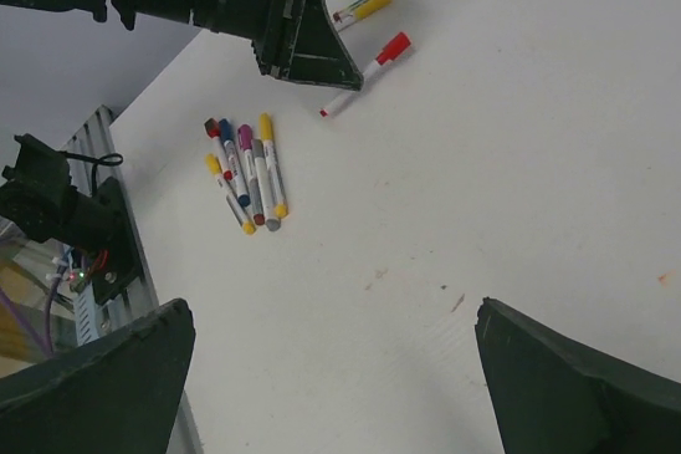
- I'm aiming for the yellow pen cap at (x=211, y=162): left or right from here? Return JSON.
- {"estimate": "left"}
- How far in the gripper's pointing direction does the yellow pen cap at (x=211, y=162) lie beyond the fingertips? [centimetres] Roughly is fine. Return JSON.
- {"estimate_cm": 34}
